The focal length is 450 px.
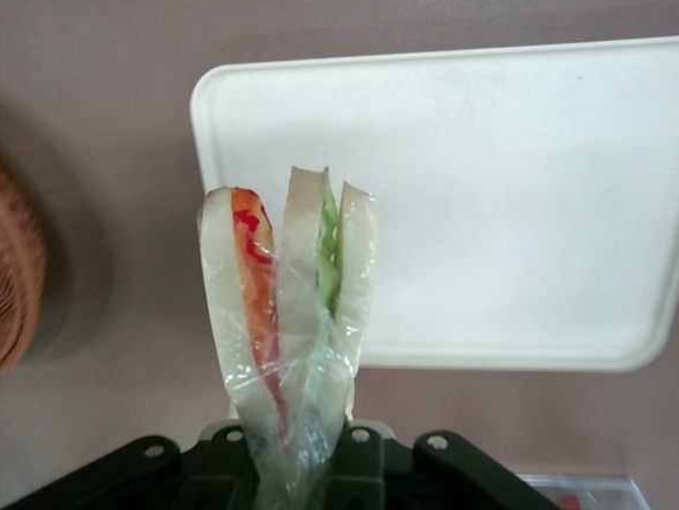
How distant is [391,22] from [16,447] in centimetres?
63.4

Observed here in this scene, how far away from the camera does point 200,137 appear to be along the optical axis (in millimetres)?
358

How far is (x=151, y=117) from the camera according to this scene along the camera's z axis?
360 mm

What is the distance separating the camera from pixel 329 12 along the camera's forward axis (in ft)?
1.035

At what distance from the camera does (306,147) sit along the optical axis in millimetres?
355

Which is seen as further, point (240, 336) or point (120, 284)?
point (120, 284)

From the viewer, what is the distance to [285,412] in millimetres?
127

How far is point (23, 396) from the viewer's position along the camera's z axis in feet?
1.676

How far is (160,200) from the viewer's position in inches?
15.34

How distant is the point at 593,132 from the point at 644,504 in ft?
1.258

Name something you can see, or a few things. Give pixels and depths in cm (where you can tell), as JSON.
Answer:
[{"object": "cream-beige tray", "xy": [519, 202], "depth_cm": 35.6}, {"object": "clear-wrapped sandwich", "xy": [292, 307]}]

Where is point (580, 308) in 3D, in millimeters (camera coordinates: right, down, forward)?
(207, 46, 389)

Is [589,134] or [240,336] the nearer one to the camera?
[240,336]

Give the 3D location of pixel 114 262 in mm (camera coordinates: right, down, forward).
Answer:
(-211, 7, 421)

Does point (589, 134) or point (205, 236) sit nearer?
point (205, 236)

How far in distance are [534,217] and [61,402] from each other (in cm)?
53.2

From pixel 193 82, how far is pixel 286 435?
30.3cm

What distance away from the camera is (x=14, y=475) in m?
0.573
